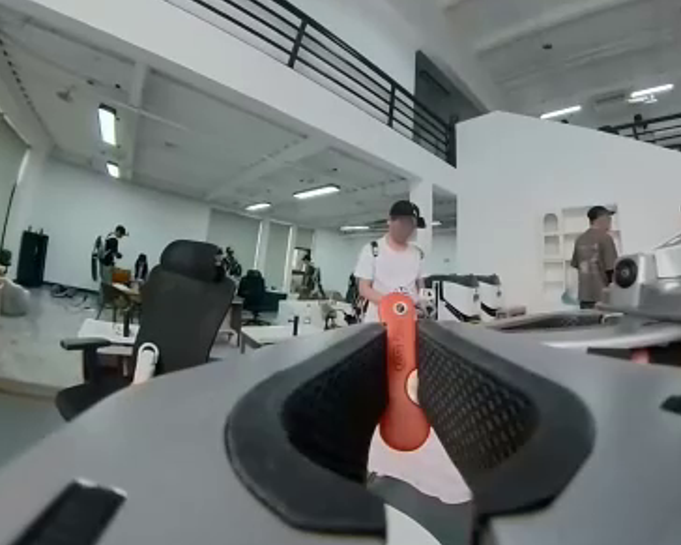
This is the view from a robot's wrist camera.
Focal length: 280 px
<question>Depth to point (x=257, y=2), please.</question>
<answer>About 1.90 m.</answer>
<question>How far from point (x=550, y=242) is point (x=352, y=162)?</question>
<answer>About 2.85 m.</answer>
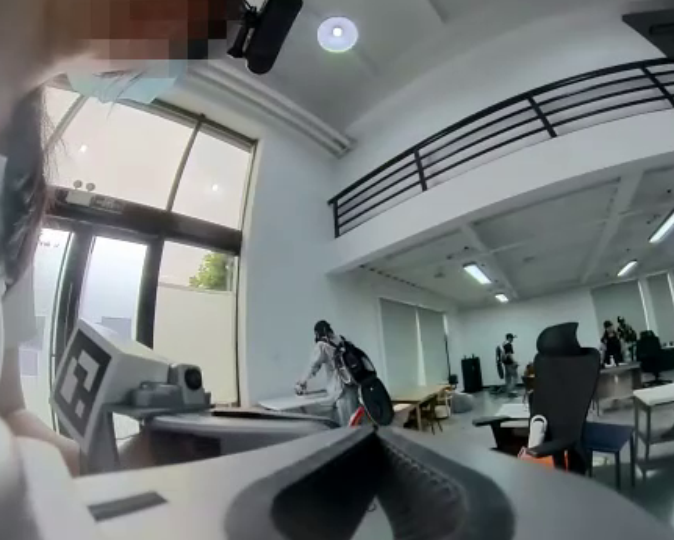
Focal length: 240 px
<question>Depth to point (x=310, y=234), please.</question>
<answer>About 3.47 m.</answer>
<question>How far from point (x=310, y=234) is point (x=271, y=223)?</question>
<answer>About 0.60 m.</answer>
